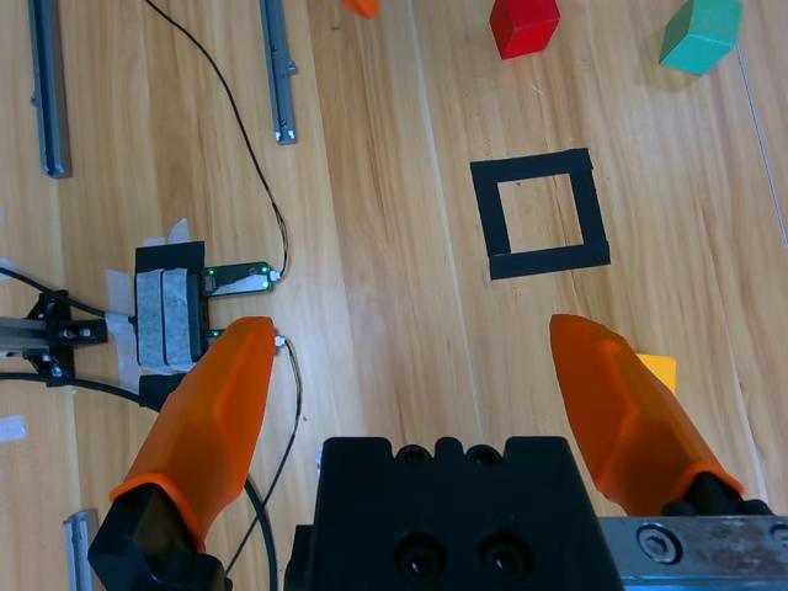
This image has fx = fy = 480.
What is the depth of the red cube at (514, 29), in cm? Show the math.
Real span ≈ 5.1 cm
Edges: (493, 29), (554, 29)
Span in the image = 554 − 493 = 61 px
Depth = focal length × real span ÷ span in the image = 480 × 5.1 ÷ 61 = 40.1 cm
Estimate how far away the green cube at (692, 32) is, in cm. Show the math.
Real span ≈ 5.8 cm
Edges: (666, 27), (735, 41)
Span in the image = √((735 − 666)² + (41 − 27)²) = 70 px
Depth = focal length × real span ÷ span in the image = 480 × 5.8 ÷ 70 = 39.8 cm
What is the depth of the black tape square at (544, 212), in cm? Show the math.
Real span ≈ 10.1 cm
Edges: (482, 221), (599, 205)
Span in the image = √((599 − 482)² + (221 − 205)²) = 118 px
Depth = focal length × real span ÷ span in the image = 480 × 10.1 ÷ 118 = 41.1 cm
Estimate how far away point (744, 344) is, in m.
0.40
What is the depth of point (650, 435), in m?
0.10
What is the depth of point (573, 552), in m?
0.07
